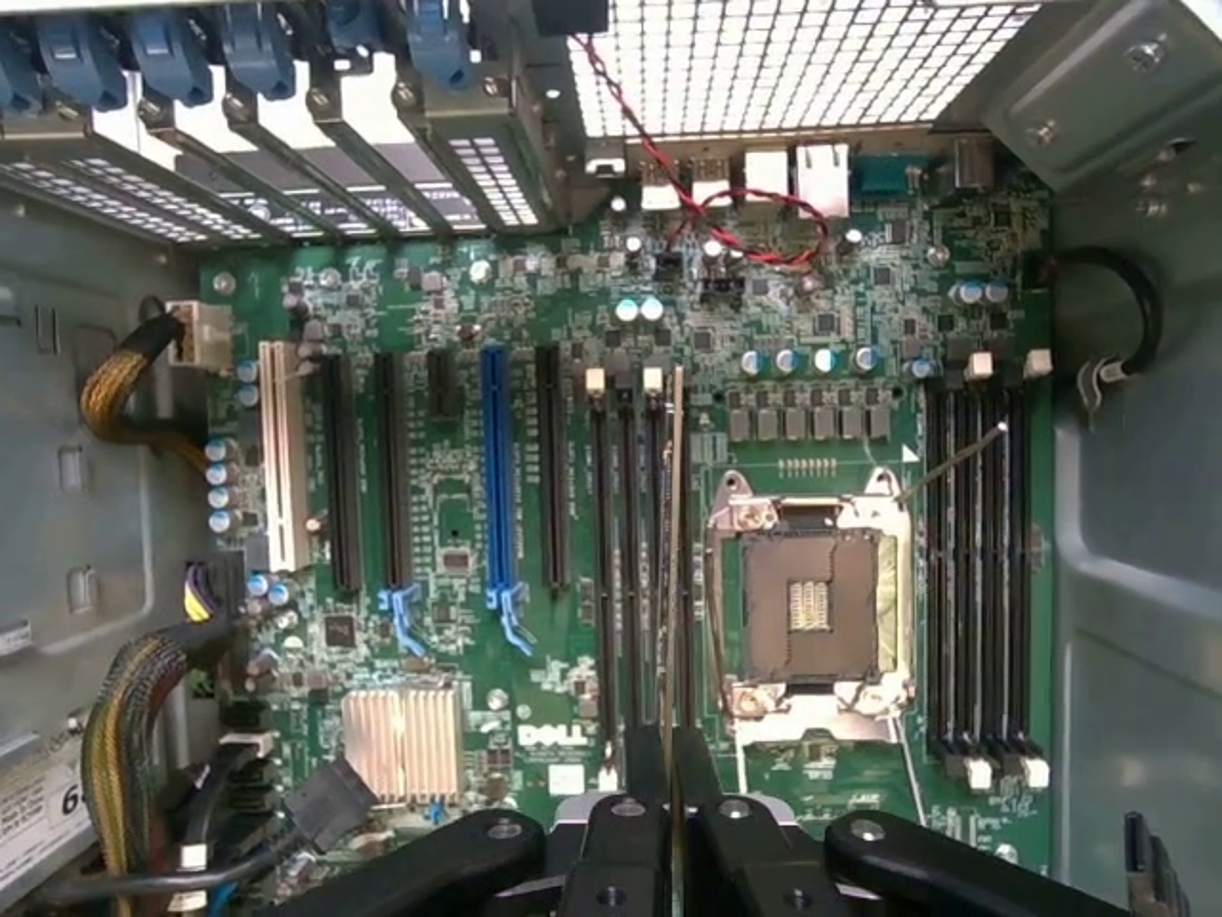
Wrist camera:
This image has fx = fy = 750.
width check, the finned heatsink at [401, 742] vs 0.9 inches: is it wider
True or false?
True
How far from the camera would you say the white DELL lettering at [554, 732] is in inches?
11.6
